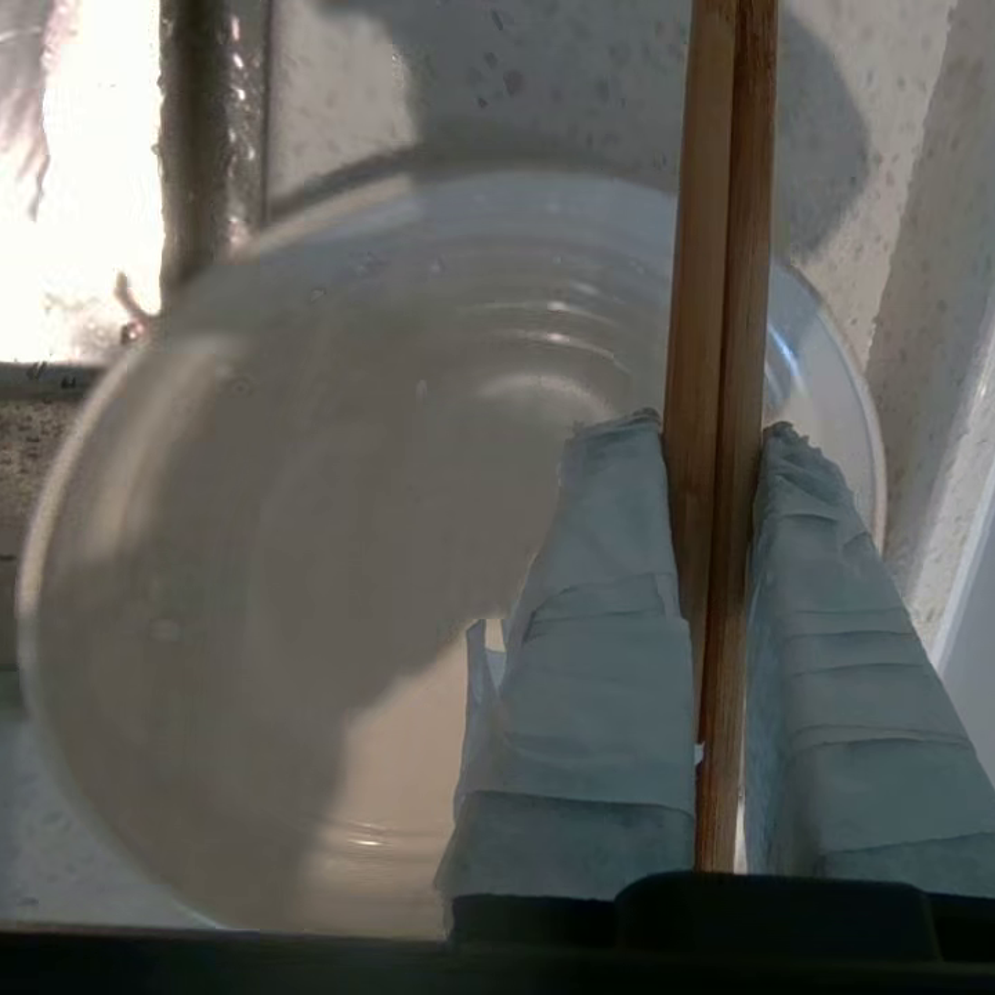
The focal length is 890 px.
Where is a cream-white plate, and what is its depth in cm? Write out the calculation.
Location: (308, 554)
Opposite edges: (168, 888), (465, 176)
Apparent size = √((465 − 168)² + (888 − 176)²) = 771 px
Actual size ≈ 16.9 cm
Distance = focal length × actual size / apparent size = 890 × 16.9 / 771 = 19.5 cm
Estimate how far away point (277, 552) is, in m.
0.21
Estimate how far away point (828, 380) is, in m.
0.23
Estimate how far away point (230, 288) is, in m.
0.17
